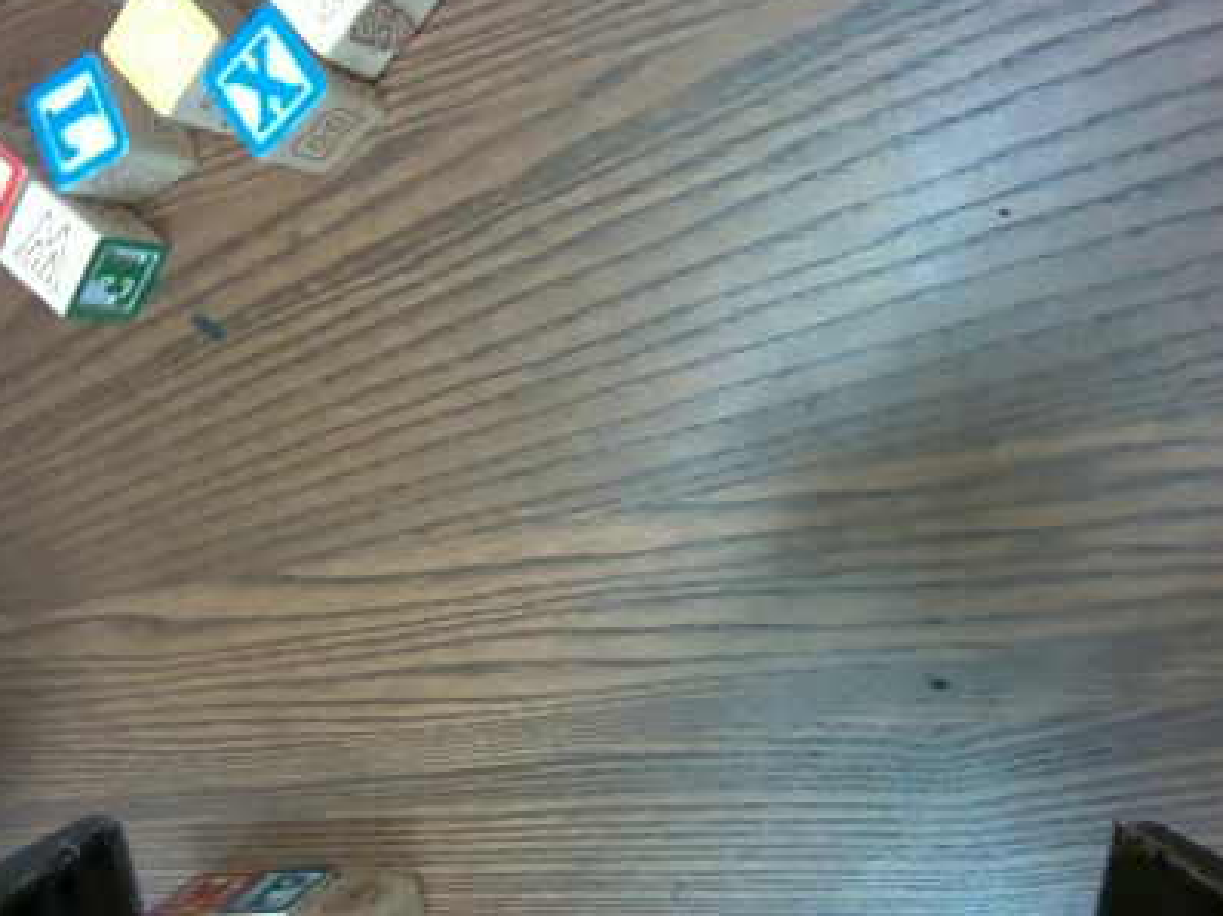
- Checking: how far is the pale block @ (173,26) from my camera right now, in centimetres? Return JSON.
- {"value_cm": 27.1}
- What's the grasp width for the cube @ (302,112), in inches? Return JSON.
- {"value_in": 1.2}
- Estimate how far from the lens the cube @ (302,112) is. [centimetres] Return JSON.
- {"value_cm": 26.5}
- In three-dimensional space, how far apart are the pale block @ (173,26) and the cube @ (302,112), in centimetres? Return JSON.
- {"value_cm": 4.7}
